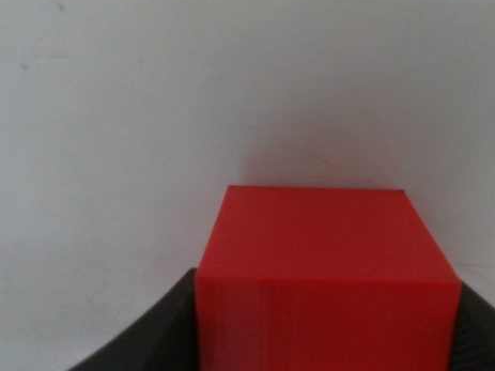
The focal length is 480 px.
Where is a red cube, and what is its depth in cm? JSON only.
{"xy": [329, 284], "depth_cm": 8.7}
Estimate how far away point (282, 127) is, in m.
0.136
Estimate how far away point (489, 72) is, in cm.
13.0
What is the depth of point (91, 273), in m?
0.151
